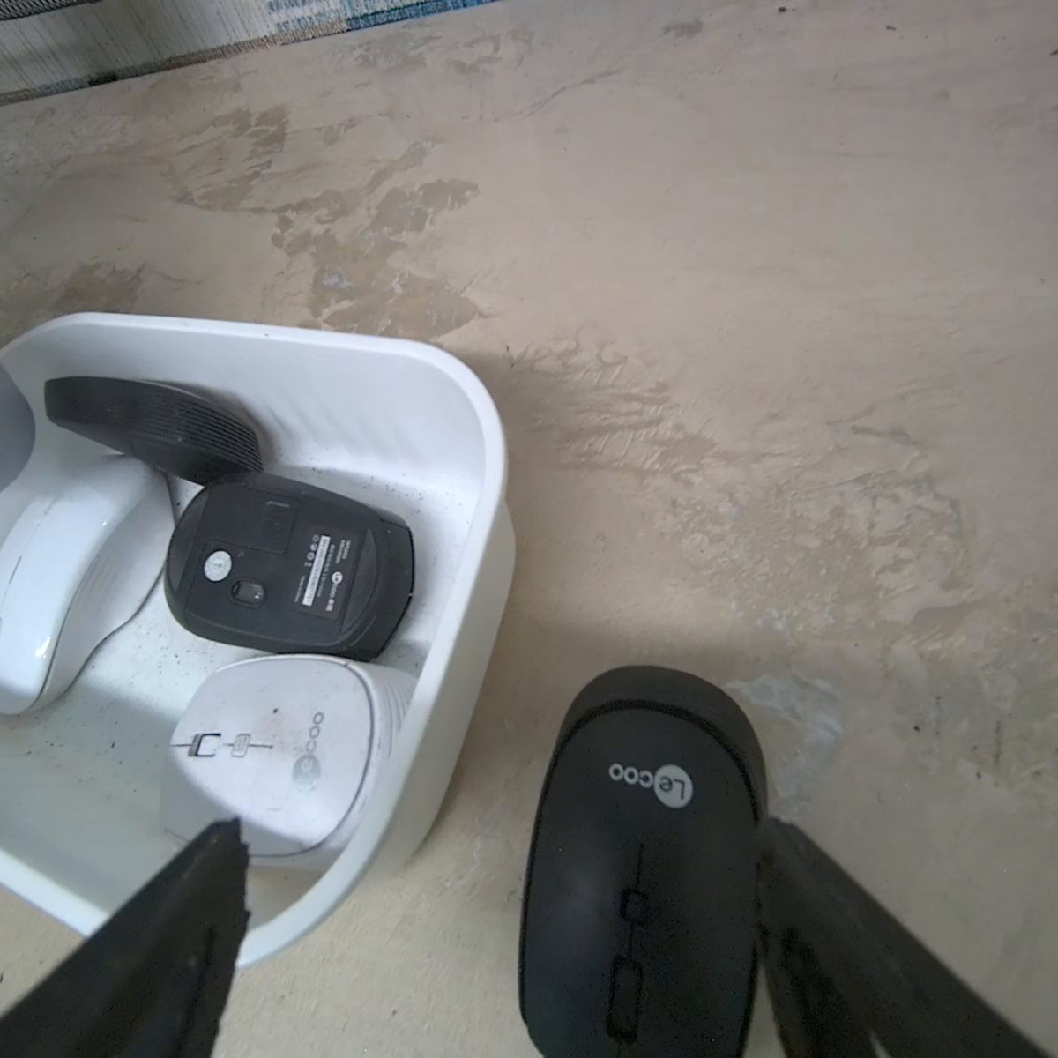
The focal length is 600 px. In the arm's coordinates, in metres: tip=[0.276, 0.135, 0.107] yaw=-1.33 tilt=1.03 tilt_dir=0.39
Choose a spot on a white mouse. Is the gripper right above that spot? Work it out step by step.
White mouse: at (78, 563)
Spot straight below the gripper: (566, 884)
Gap right in the picture ≈ -0.190 m
Gap up in the picture ≈ 0.103 m
Picture right, in the arm's axes = (cos(yaw), sin(yaw)) = (cos(-1.33), sin(-1.33)) = (0.238, -0.971)
Picture up, in the arm's axes = (-sin(yaw), cos(yaw)) = (0.971, 0.238)
Move = gap right × picture right + gap up × picture up = -0.190 × (0.238, -0.971) + 0.103 × (0.971, 0.238) = (0.055, 0.209) m
Goal = tip + move = (0.276, 0.135) + (0.055, 0.209) = (0.331, 0.344) m
Length of the move = √(0.055² + 0.209²) = 0.216 m
Lined up (within 0.02 m)? 0.216 ≥ 0.02, so no
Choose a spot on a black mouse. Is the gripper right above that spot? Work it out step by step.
Black mouse: at (653, 802)
Spot straight below the gripper: (566, 884)
Gap right in the picture ≈ 0.024 m
Gap up in the picture ≈ 0.017 m
Picture right, in the arm's axes = (cos(yaw), sin(yaw)) = (cos(-1.33), sin(-1.33)) = (0.238, -0.971)
Picture up, in the arm's axes = (-sin(yaw), cos(yaw)) = (0.971, 0.238)
Move = gap right × picture right + gap up × picture up = 0.024 × (0.238, -0.971) + 0.017 × (0.971, 0.238) = (0.022, -0.019) m
Goal = tip + move = (0.276, 0.135) + (0.022, -0.019) = (0.298, 0.116) m
Length of the move = √(0.022² + (-0.019)²) = 0.029 m
Lined up (within 0.02 m)? 0.029 ≥ 0.02, so no
